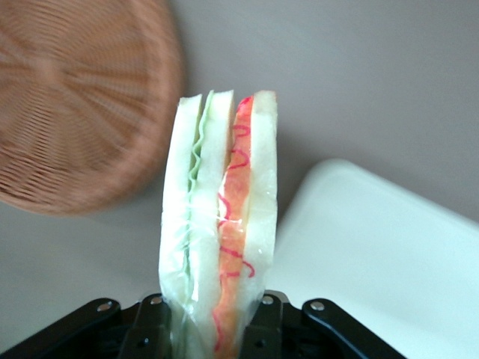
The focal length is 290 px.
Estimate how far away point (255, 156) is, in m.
0.12
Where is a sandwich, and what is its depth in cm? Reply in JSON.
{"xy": [218, 218], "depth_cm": 10.8}
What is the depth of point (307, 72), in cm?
28.2
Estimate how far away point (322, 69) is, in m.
0.28
